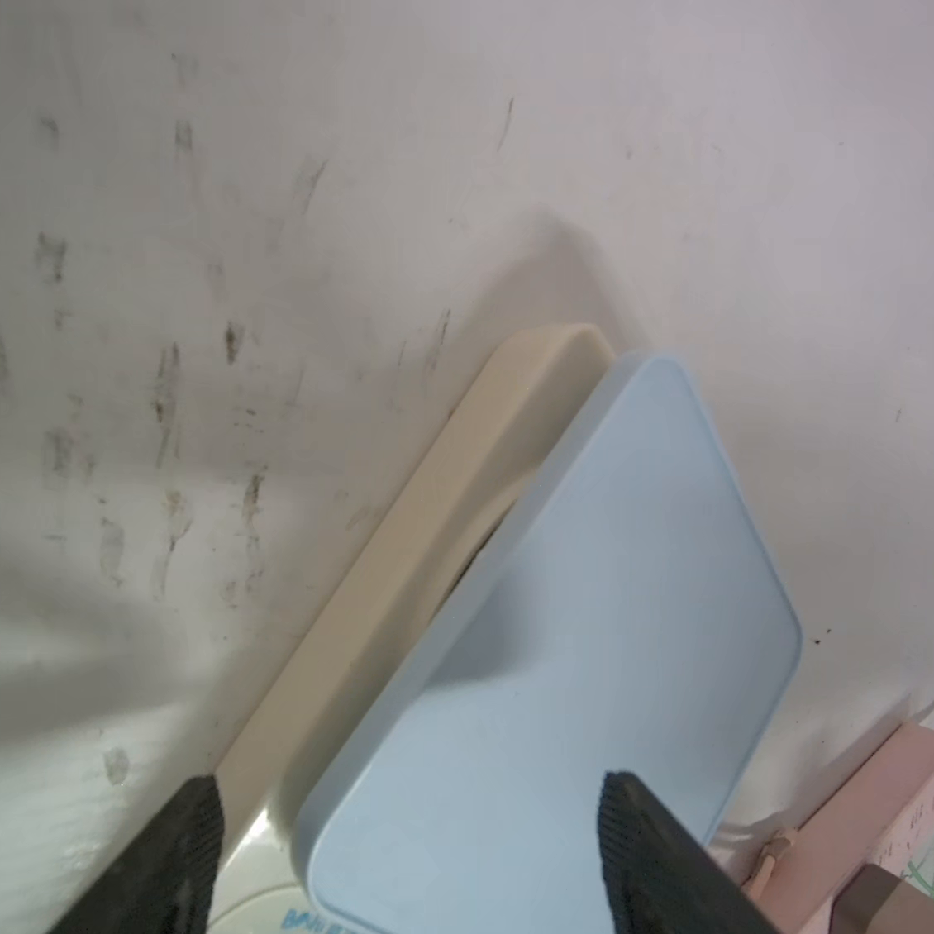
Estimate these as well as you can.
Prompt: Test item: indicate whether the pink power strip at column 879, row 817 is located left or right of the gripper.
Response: Right.

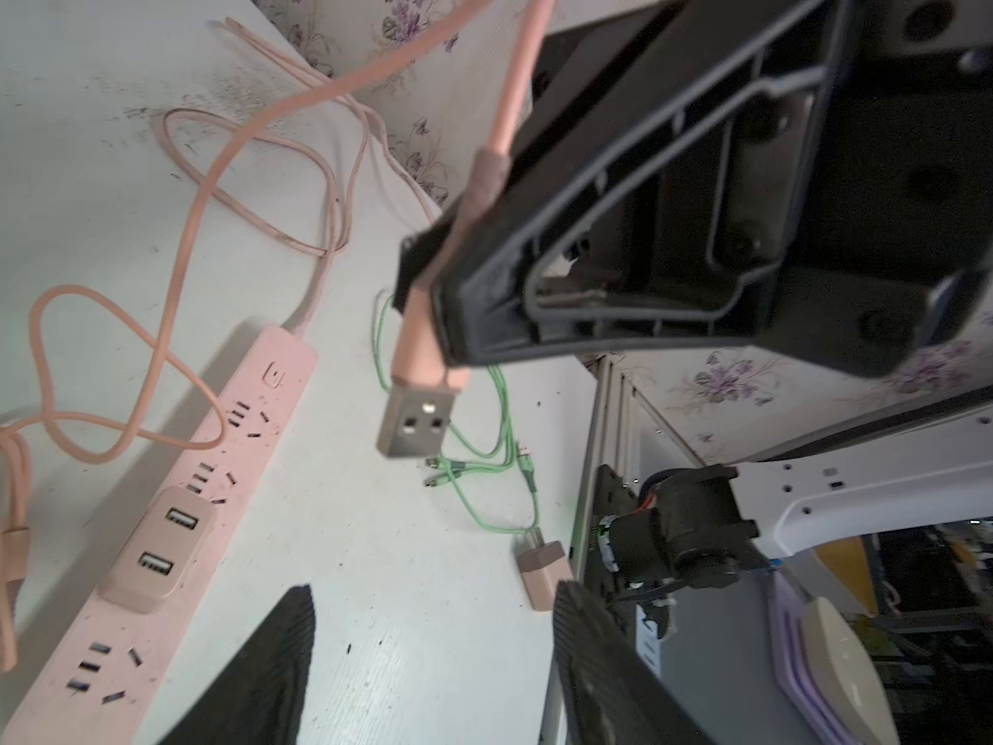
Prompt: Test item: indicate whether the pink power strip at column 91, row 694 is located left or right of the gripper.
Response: Left.

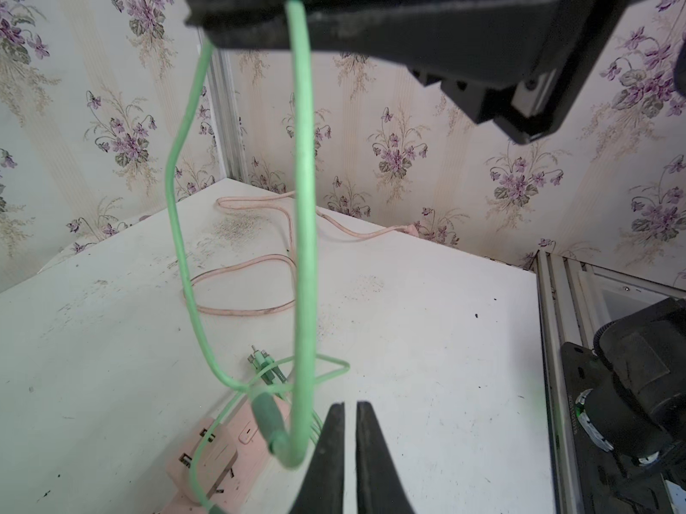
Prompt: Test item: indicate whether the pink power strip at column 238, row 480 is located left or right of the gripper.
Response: Left.

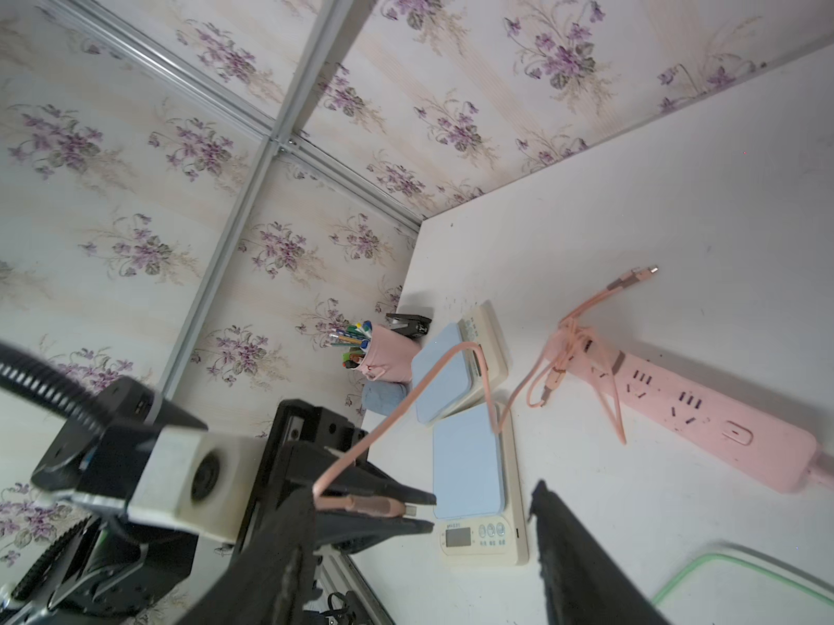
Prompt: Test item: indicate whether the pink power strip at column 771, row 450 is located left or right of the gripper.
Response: Right.

